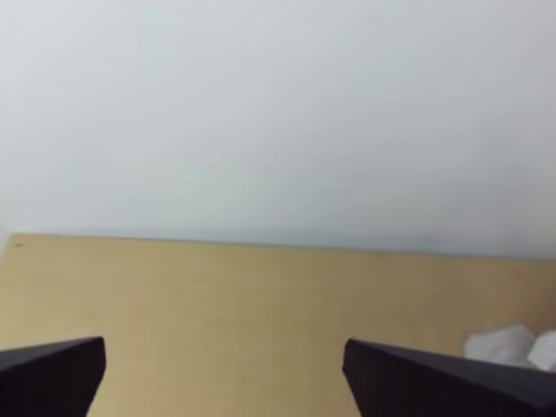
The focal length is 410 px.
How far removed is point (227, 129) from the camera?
0.519 metres

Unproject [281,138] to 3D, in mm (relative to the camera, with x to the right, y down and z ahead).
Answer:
(6, -93, 543)

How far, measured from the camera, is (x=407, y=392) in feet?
0.249

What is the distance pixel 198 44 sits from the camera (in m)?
0.447

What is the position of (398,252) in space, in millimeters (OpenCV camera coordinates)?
(219, 76, 718)

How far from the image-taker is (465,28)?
489 mm

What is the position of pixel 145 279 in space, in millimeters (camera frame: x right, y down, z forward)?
(-177, 95, 523)

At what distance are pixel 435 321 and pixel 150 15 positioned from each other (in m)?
0.560

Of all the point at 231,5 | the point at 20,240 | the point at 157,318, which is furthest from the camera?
the point at 20,240

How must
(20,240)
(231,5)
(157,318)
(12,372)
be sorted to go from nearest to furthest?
(12,372), (231,5), (157,318), (20,240)

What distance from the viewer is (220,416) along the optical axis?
15.22 inches

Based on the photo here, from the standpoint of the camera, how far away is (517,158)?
642mm

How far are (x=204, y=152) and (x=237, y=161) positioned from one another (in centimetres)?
4.7

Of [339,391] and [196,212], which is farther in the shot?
[196,212]

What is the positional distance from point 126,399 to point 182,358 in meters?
0.083

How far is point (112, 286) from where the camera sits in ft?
1.644

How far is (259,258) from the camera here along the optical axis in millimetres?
605

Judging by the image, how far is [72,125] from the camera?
1.533ft

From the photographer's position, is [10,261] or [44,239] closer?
[10,261]

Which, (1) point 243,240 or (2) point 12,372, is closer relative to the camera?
(2) point 12,372

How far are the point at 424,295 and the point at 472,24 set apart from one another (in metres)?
0.414

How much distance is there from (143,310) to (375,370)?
0.444m

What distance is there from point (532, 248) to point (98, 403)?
900 millimetres
